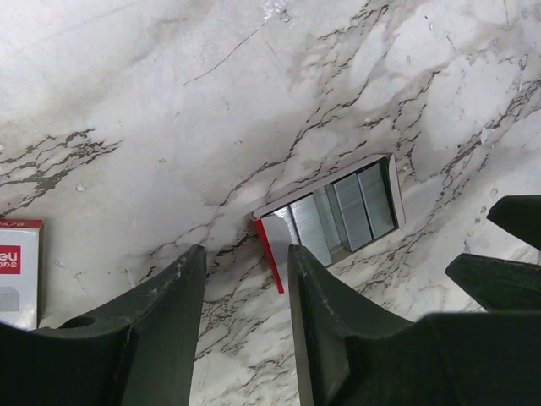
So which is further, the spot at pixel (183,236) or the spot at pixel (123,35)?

Checking the spot at pixel (183,236) against the spot at pixel (123,35), the farther from the camera turns out to be the spot at pixel (183,236).

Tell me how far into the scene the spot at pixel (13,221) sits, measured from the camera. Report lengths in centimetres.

The estimated depth of the spot at pixel (13,221) from the camera is 12.1 centimeters.

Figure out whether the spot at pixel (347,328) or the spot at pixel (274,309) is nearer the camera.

Between the spot at pixel (347,328) and the spot at pixel (274,309), the nearer to the camera turns out to be the spot at pixel (347,328).

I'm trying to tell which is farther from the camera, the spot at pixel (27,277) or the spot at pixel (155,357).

For the spot at pixel (27,277) versus the spot at pixel (155,357), the deeper object is the spot at pixel (27,277).

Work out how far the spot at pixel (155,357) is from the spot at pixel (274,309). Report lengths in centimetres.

In the real scene, the spot at pixel (155,357) and the spot at pixel (274,309) are separated by 10.8 centimeters, point to point.

